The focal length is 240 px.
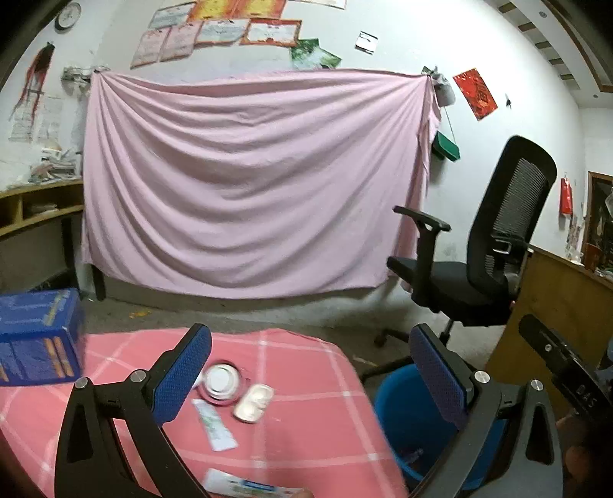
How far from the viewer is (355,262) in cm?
109.3

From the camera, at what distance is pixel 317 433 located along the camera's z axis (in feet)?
0.60

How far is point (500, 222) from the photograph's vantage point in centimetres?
46.8

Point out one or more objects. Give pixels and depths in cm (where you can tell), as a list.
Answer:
- small white blister tray (254, 398): 21.5 cm
- pink checked tablecloth (299, 421): 19.9 cm
- black office chair (479, 245): 49.0 cm
- flat white-green sachet (213, 423): 17.5 cm
- blue box (38, 337)
- round foil-lidded cup (222, 383): 21.5 cm

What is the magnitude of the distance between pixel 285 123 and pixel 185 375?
98.5 cm

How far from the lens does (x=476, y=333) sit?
122.6 cm

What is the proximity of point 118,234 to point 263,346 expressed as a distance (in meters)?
1.00

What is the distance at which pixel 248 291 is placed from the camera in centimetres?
105.8

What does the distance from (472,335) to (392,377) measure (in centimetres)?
134.9

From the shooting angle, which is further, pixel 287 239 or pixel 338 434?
pixel 287 239

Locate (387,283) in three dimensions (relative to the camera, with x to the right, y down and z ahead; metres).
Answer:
(0.412, 0.131, 1.175)

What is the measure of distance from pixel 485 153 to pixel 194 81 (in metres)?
1.64

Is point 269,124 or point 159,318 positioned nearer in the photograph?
point 269,124

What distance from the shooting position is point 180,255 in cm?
93.3

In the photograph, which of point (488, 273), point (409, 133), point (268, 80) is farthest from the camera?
point (409, 133)

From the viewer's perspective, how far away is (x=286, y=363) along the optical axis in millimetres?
293

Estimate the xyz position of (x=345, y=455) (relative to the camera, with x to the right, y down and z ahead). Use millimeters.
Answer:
(34, 180, 157)

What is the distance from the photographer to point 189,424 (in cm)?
16.6
